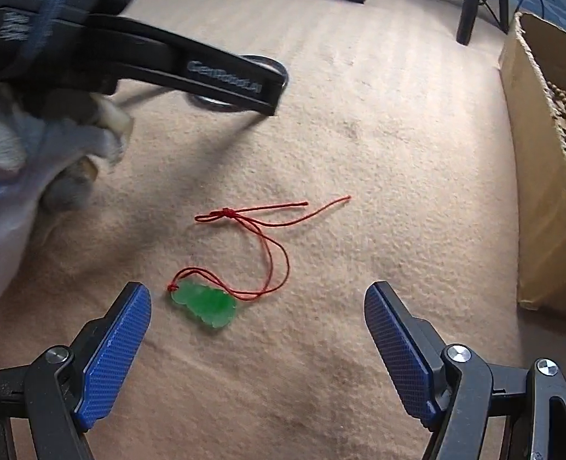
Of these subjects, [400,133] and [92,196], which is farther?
[400,133]

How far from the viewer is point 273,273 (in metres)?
0.15

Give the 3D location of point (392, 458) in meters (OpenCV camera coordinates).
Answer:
(0.047, 0.096, 0.112)

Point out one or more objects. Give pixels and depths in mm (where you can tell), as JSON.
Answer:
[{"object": "red cord", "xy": [265, 237]}, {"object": "green pendant", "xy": [204, 304], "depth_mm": 142}, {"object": "open cardboard box", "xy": [538, 188], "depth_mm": 140}]

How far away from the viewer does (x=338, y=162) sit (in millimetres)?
184

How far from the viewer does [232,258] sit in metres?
0.15

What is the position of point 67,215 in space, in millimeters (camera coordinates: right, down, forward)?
(-124, -6, 165)

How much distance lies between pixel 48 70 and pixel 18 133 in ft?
0.08

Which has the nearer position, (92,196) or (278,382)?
(278,382)

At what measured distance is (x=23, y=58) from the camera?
0.203 ft

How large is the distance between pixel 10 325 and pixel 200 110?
177 mm

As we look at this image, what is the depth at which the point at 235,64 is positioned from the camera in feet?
0.39

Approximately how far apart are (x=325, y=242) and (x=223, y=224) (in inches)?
1.99

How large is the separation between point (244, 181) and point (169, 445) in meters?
0.13

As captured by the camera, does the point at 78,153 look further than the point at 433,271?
No

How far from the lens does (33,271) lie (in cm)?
14.8

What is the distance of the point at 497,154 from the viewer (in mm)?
191

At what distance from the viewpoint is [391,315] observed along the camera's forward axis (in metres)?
0.10
